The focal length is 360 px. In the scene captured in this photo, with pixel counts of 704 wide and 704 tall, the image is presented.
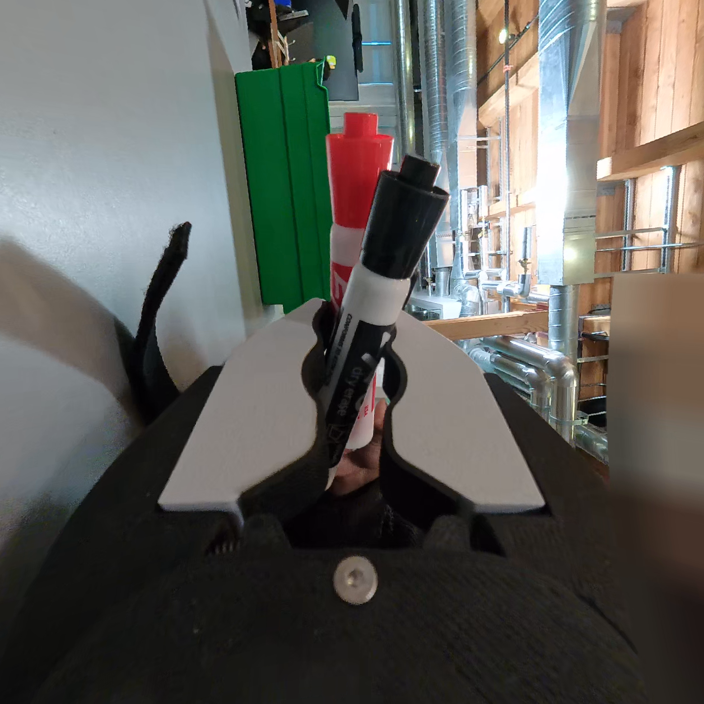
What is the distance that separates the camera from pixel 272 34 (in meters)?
2.437

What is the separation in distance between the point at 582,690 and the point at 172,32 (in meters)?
0.284

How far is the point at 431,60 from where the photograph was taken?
473.0cm

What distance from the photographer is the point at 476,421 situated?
0.260 ft

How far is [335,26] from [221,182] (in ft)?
18.355

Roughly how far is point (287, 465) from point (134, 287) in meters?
0.094

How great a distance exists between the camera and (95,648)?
0.153ft

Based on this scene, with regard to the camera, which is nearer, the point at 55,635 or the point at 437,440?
the point at 55,635

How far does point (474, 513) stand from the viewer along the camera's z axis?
0.064 meters

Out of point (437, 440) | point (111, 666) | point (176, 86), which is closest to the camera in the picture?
point (111, 666)

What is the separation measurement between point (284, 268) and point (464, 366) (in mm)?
386

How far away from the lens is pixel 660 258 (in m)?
2.649

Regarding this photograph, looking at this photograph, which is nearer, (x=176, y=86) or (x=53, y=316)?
(x=53, y=316)

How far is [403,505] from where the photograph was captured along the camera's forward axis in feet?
0.252

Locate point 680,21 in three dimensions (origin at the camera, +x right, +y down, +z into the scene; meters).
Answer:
(2.234, -2.246, 2.281)

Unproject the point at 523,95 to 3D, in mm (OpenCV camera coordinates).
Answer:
(1914, -2866, 3836)

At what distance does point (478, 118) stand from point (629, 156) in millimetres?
2743

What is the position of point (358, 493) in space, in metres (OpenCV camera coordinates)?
(0.007, 0.123, 0.326)

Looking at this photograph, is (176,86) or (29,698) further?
(176,86)

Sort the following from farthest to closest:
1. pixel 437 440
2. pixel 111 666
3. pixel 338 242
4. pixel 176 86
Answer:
pixel 176 86, pixel 338 242, pixel 437 440, pixel 111 666

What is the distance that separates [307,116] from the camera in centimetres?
40.4

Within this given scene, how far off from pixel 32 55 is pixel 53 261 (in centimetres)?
4.9

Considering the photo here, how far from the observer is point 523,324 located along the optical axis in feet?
10.526
